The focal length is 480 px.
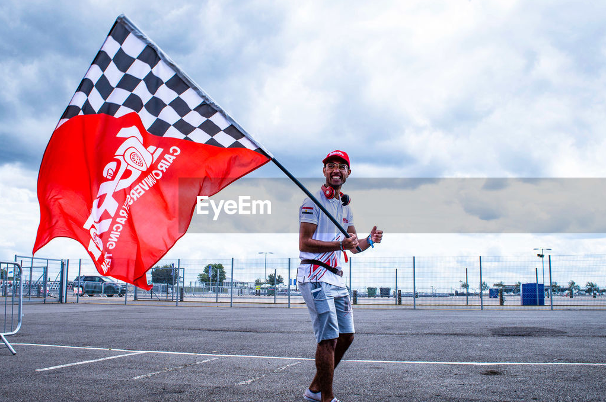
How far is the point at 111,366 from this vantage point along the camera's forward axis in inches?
191

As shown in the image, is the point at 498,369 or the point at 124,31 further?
the point at 498,369

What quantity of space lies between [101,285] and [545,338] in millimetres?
28629

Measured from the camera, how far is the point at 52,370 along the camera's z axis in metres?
4.69

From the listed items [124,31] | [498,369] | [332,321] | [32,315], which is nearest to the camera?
[332,321]

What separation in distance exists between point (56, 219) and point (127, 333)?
15.6 ft

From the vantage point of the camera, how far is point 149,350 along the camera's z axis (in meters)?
6.08

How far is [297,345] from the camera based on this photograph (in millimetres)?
6542

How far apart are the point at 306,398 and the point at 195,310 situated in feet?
46.3

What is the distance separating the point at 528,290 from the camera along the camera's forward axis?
2170 cm

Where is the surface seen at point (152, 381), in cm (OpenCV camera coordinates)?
(-132, 158, 416)

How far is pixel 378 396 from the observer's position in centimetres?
359

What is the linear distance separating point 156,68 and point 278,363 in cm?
317

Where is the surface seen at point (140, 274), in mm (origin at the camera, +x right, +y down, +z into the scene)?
(-1251, 566, 3667)

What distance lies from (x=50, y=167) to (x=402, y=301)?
1841cm

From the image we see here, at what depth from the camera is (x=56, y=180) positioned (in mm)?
4153

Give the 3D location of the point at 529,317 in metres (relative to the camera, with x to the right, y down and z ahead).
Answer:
(5.92, 3.06, 12.69)

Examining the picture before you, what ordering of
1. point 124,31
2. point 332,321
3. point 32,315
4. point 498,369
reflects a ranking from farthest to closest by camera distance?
point 32,315, point 498,369, point 124,31, point 332,321

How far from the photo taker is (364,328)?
29.9ft

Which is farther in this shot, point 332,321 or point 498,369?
point 498,369

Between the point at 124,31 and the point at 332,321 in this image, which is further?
the point at 124,31

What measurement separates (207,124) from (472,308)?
18.4 metres

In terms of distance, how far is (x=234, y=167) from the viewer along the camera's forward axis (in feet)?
12.8
